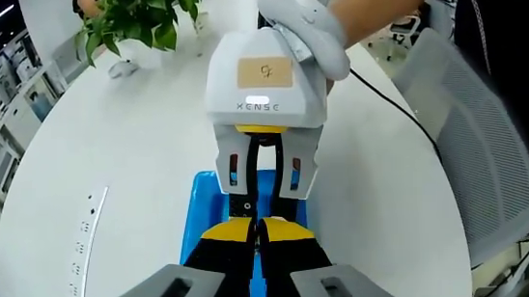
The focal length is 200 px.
- wondering how long the tan label near column 272, row 71 is
Give it in centimeters. Leave out the unit.
= 2.5
- Guess how far the tan label near column 272, row 71 is from the lens. Give it in centimeters. Leave out the unit.
= 9.3
- Which is closer to the camera if you compare the potted plant near column 139, row 4 and the blue container near column 208, row 211?
= blue container
